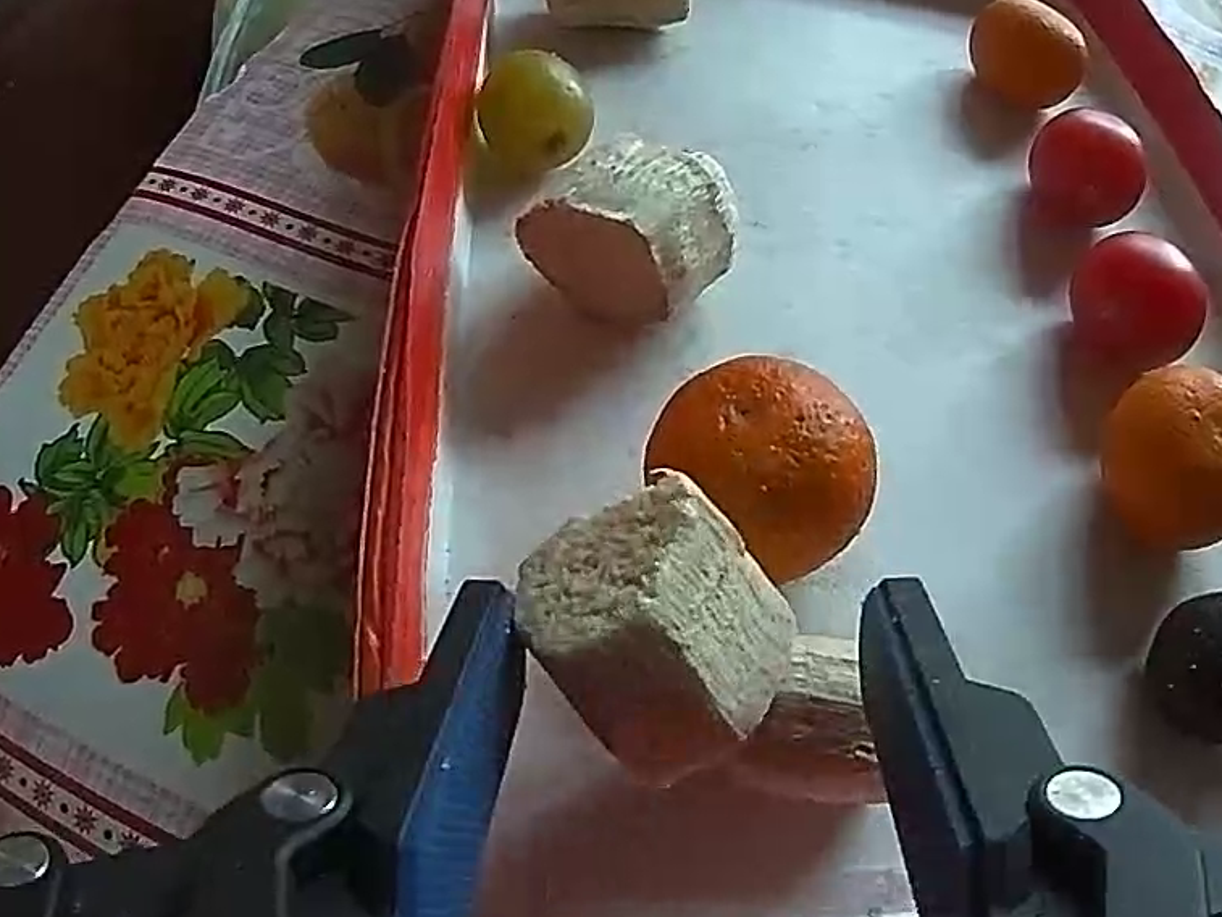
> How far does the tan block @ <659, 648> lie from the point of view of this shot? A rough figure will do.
4 in
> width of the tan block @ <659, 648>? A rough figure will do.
1 in
